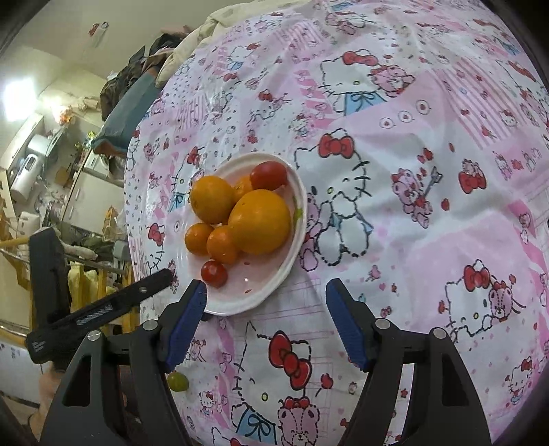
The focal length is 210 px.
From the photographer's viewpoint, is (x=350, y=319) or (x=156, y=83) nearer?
(x=350, y=319)

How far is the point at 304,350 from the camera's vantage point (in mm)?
160

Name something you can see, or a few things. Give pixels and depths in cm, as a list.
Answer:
- tablecloth (411, 206): 14.2 cm

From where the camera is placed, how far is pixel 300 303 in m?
0.176

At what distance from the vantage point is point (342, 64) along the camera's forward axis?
0.698 ft

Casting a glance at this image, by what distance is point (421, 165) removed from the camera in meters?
0.137

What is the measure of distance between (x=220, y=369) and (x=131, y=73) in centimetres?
102.2

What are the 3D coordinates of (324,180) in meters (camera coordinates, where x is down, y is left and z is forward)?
(-0.047, -0.056, 0.196)

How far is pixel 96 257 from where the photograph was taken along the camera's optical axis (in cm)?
164.9

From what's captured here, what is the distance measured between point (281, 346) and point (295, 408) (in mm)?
64

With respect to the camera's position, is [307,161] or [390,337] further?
[307,161]

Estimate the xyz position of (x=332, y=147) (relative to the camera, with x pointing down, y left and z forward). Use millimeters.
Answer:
(-82, -66, 195)

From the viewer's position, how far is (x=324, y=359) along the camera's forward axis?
0.478ft

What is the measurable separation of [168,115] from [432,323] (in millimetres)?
632

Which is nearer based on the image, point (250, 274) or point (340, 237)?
point (340, 237)

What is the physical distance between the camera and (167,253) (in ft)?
1.055

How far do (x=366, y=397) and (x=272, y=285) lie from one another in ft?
0.449

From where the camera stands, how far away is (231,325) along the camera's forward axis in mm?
222
